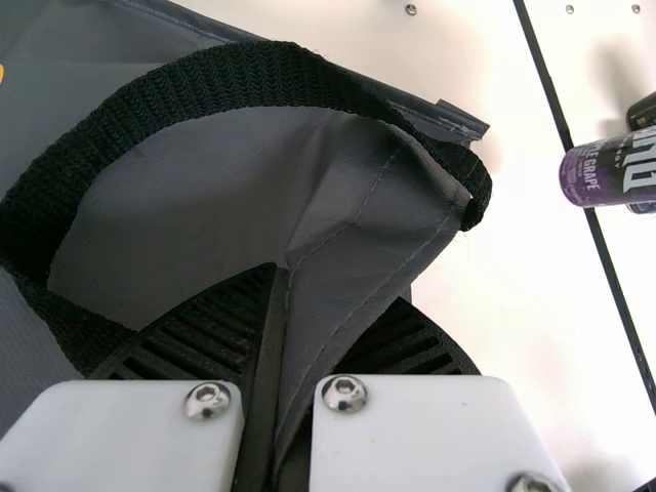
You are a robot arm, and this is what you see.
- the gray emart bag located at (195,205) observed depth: 10 inches
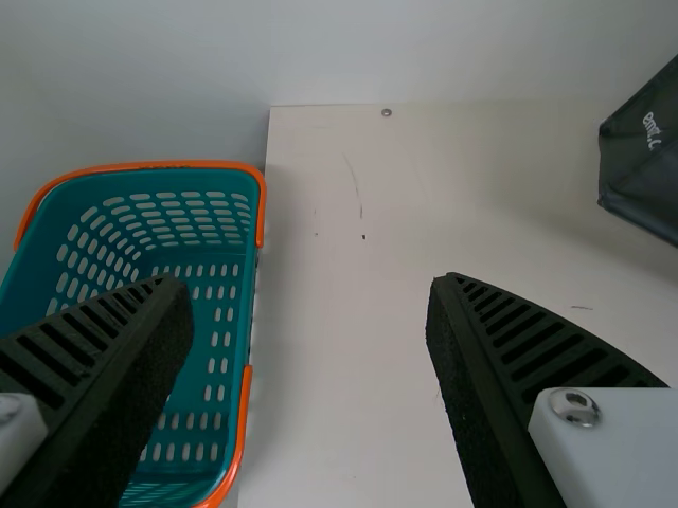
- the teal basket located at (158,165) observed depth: 19 inches
